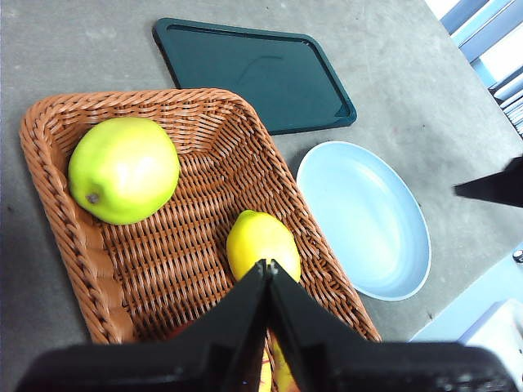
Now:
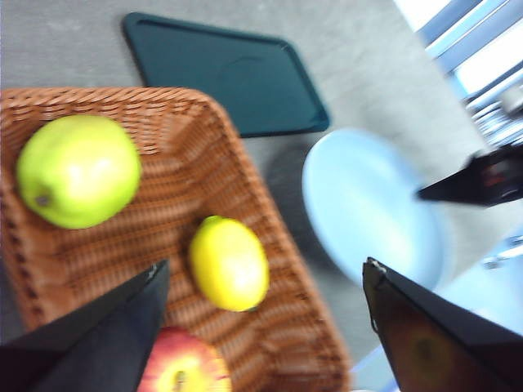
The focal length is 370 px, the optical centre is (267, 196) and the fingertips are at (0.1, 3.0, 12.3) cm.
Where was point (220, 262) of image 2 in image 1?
[258, 254]
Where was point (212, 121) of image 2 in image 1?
[243, 119]
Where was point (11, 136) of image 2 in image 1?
[62, 139]
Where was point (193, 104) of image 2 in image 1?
[224, 103]
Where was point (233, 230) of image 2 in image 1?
[268, 223]
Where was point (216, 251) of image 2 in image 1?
[254, 243]
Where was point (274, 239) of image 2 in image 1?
[307, 231]
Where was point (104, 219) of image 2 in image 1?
[148, 214]
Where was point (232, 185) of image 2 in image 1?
[264, 180]
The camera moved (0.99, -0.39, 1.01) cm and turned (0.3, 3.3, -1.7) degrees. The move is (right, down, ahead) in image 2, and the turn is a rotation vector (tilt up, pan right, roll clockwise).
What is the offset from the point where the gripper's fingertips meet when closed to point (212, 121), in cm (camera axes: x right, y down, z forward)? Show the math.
Same point in image 1: (243, 119)
Lens distortion: small
With the camera's turn undone = (243, 119) rotated by (-0.3, -3.3, 1.7) degrees = (224, 120)
Shift in x = 224 - 212 = 12 px
Pixels from centre = 224 - 267 = -43 px
Depth = (focal length * move right - pixels from centre * move ahead) / shift = (370 * 0.99 - (-43) * 1.01) / 12 = (366.3 - (-43.43)) / 12 = 409.73 / 12 = 34.1 cm
Right of the camera = (x - centre x) * depth / focal length = (212 - 267) * 34.1 / 370 = -5.1 cm
Down from the camera = (y - centre y) * depth / focal length = (121 - 196) * 34.1 / 370 = -6.9 cm
From the fingertips = (right, down, depth) - fingertips = (-5.1, -6.9, 34.1) - (0.1, 3.0, 12.3) = (-5.2, -9.9, 21.8) cm
Would closing now pinch that exact spot? no
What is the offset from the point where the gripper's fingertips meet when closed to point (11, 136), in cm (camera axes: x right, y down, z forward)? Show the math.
Same point in image 1: (62, 139)
Lens distortion: small
With the camera's turn undone = (62, 139) rotated by (-0.3, -3.3, 1.7) degrees = (35, 132)
Shift in x = 35 - 11 = 24 px
Pixels from centre = 35 - 267 = -232 px
Depth = (focal length * move right - pixels from centre * move ahead) / shift = (370 * 0.99 - (-232) * 1.01) / 24 = (366.3 - (-234.32)) / 24 = 600.62 / 24 = 25.0 cm
Right of the camera = (x - centre x) * depth / focal length = (11 - 267) * 25.0 / 370 = -17.3 cm
Down from the camera = (y - centre y) * depth / focal length = (136 - 196) * 25.0 / 370 = -4.1 cm
From the fingertips = (right, down, depth) - fingertips = (-17.3, -4.1, 25.0) - (0.1, 3.0, 12.3) = (-17.4, -7.1, 12.7) cm
Would closing now pinch that exact spot? no
